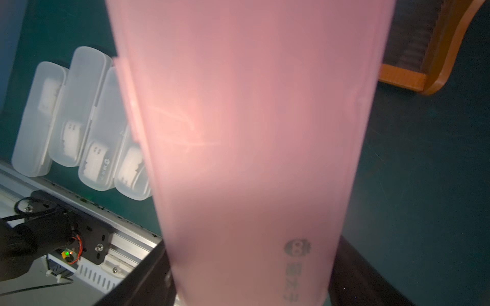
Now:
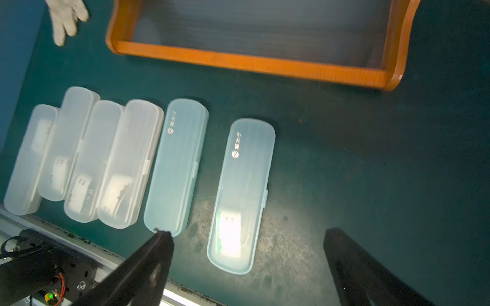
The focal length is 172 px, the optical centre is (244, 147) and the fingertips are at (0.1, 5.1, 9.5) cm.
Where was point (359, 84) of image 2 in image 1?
[397, 84]
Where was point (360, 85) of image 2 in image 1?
[398, 85]
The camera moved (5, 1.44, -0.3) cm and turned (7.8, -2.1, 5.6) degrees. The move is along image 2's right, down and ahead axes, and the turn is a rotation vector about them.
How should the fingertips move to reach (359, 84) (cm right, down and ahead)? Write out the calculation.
Match in image 1: (397, 84)
Lens distortion: small
With the camera's turn undone = (397, 84) rotated by (-7.8, 2.1, -5.6) degrees = (396, 93)
Disparity in x = 396 - 359 = 37 px
Pixels from centre = 396 - 244 = 152 px
Depth = (focal length * move right - pixels from centre * move ahead) / disparity = (172 * 5 - 152 * (-0.3)) / 37 = (860 - (-45.6)) / 37 = 905.6 / 37 = 24.5 cm
Right of the camera: about 16.4 cm
Down from the camera: about -8.3 cm
Offset = (right, down, depth) - fingertips = (16.4, -8.3, 24.5) - (0.1, 5.1, 9.5) = (16.3, -13.4, 15.0) cm
Is that point where the fingertips would close? no
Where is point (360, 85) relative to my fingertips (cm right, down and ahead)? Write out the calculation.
Match in image 1: (398, 85)
Lens distortion: small
With the camera's turn undone = (398, 85) rotated by (-7.8, 2.1, -5.6) degrees = (397, 94)
Disparity in x = 397 - 360 = 37 px
Pixels from centre = 397 - 244 = 153 px
Depth = (focal length * move right - pixels from centre * move ahead) / disparity = (172 * 5 - 153 * (-0.3)) / 37 = (860 - (-45.9)) / 37 = 905.9 / 37 = 24.5 cm
Right of the camera: about 16.6 cm
Down from the camera: about -8.2 cm
Offset = (right, down, depth) - fingertips = (16.6, -8.2, 24.5) - (0.1, 5.1, 9.5) = (16.5, -13.3, 15.0) cm
Is that point where the fingertips would close? no
